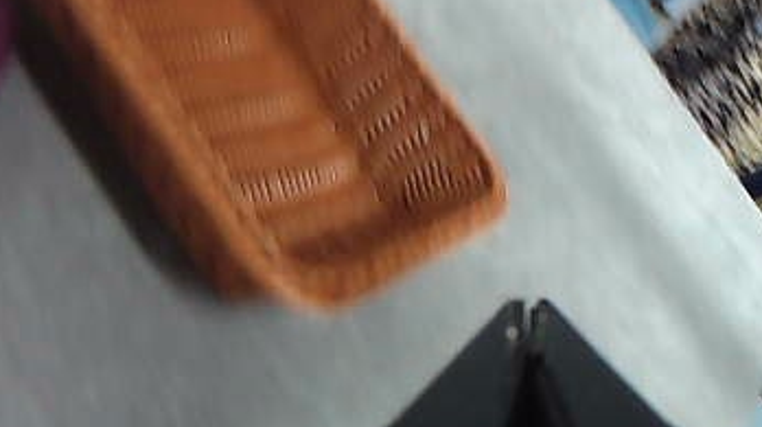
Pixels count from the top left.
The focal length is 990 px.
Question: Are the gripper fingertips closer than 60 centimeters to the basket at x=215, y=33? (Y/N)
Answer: Y

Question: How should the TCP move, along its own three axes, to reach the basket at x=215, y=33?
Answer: 16.6 centimeters left / 6.5 centimeters down / 40.1 centimeters forward

